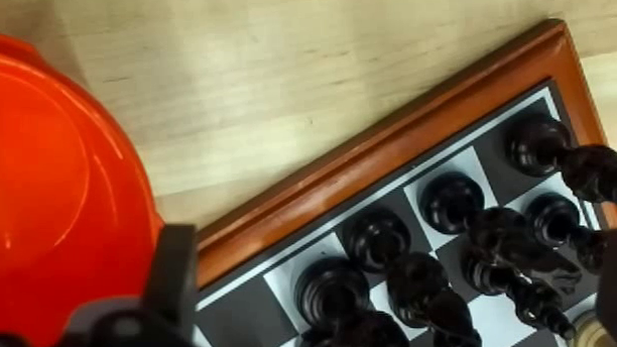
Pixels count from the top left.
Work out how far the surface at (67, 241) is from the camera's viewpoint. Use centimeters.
33.1 centimeters

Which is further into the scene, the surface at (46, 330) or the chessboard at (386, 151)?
the chessboard at (386, 151)

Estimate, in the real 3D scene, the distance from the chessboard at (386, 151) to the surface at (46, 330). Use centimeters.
17.2 centimeters

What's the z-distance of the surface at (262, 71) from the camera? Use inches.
13.4 inches

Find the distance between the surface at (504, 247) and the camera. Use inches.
12.2 inches

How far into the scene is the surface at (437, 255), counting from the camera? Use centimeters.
37.4 centimeters

